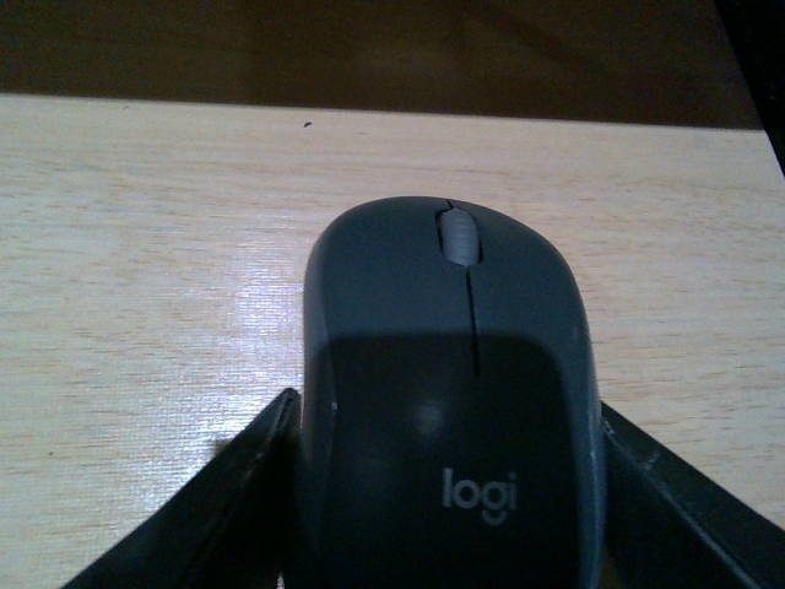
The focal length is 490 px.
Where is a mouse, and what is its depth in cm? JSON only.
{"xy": [450, 466], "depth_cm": 7.3}
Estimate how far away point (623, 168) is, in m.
0.144
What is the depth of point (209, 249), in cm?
11.9
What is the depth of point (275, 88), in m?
0.137
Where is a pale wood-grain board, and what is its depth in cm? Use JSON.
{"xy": [162, 226], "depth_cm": 11.9}
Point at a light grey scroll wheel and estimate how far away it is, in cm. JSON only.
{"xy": [459, 233], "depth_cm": 9.5}
